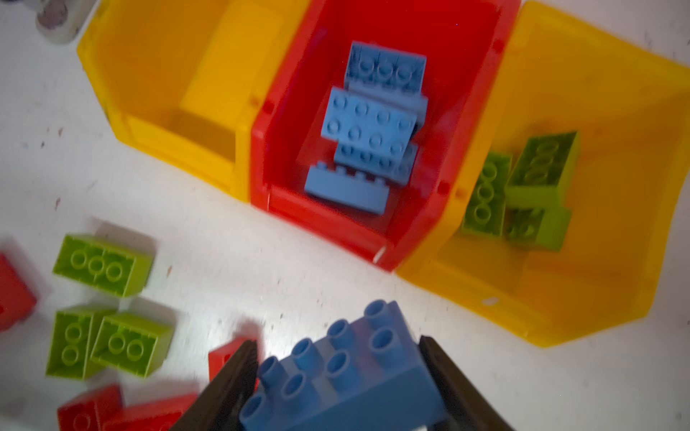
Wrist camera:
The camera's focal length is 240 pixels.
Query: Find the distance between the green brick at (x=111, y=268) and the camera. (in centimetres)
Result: 19.9 centimetres
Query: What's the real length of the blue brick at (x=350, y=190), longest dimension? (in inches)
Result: 2.5 inches
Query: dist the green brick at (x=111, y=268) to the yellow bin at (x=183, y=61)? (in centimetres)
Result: 17.6 centimetres
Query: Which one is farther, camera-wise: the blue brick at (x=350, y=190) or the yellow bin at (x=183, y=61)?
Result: the yellow bin
